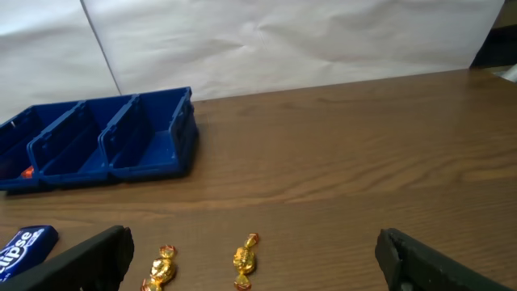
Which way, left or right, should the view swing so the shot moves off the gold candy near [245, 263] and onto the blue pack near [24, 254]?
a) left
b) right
a
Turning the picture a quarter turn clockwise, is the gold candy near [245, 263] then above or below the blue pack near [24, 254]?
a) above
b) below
b
